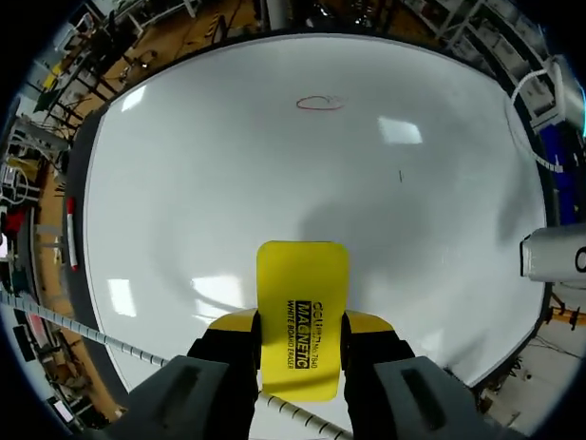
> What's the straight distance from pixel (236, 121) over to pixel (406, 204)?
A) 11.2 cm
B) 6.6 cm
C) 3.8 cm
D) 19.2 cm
D)
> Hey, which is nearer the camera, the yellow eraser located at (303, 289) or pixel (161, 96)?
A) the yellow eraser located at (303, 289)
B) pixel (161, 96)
A)
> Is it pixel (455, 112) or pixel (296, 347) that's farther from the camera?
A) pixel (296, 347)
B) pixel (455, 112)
B)
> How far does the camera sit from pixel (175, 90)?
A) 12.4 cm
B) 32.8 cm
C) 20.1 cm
C)
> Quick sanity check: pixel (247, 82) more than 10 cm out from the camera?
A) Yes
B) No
A)
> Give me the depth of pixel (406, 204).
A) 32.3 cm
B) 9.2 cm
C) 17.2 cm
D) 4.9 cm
C)
